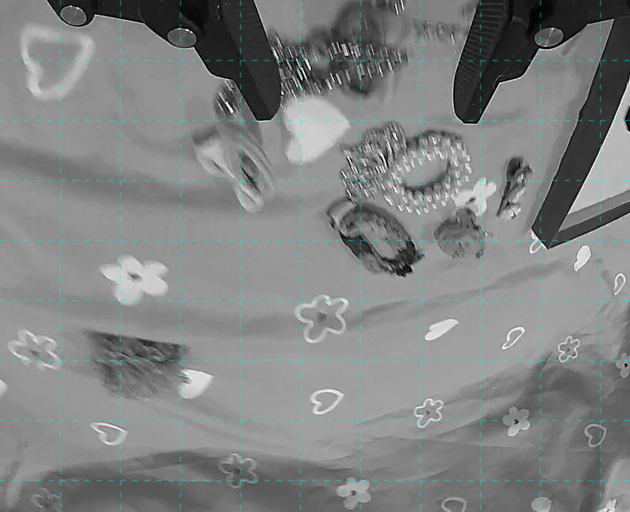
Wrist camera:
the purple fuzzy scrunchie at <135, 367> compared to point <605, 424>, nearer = the purple fuzzy scrunchie at <135, 367>
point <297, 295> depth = 11.5 inches
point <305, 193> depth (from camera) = 9.1 inches
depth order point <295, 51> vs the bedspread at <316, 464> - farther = the bedspread at <316, 464>
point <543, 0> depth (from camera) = 2.2 inches
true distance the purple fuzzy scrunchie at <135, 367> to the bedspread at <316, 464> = 10.9 inches
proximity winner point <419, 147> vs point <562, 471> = point <419, 147>
